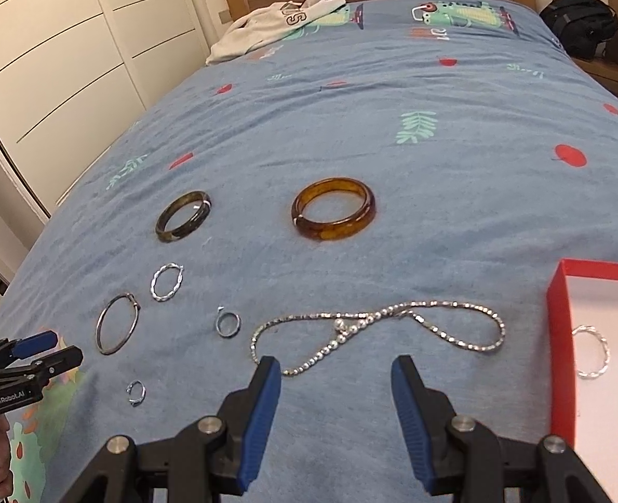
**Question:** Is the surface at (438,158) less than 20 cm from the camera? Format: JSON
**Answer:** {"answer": false}

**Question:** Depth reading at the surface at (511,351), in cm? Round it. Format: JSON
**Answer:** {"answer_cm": 16}

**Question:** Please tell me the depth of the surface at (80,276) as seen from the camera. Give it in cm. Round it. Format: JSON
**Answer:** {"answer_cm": 35}

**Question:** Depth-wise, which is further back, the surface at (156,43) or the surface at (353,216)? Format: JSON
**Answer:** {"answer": "surface at (156,43)"}

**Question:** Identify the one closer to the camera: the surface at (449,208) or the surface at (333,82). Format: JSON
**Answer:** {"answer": "surface at (449,208)"}

